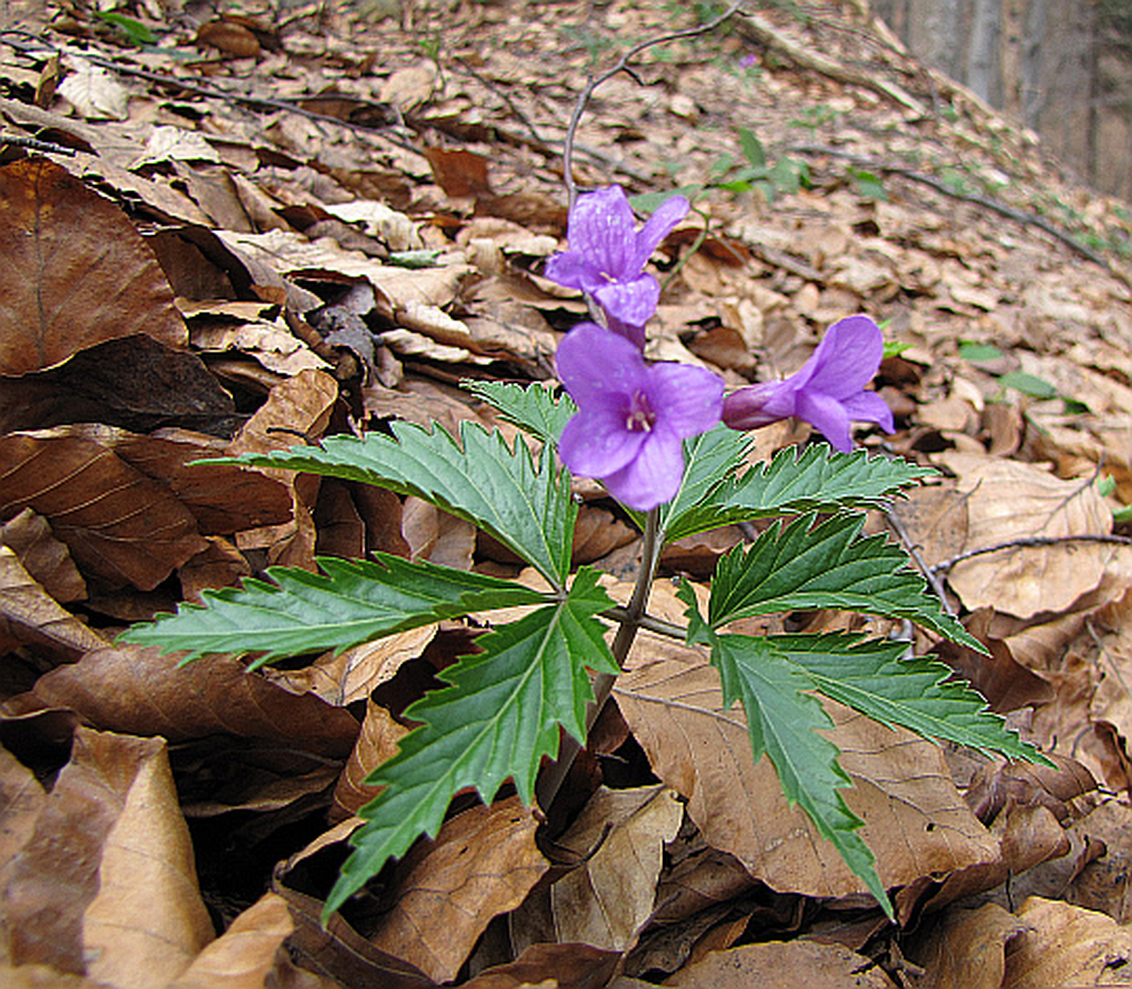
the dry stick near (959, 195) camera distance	73 cm.
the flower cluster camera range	15 cm.
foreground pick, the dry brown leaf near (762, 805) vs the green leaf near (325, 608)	The green leaf.
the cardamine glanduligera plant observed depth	16 cm.
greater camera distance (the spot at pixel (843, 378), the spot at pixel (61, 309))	The spot at pixel (61, 309).
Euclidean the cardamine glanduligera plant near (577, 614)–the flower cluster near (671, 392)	4 cm.
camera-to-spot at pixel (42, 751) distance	16 cm.
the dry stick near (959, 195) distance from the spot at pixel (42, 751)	71 cm.
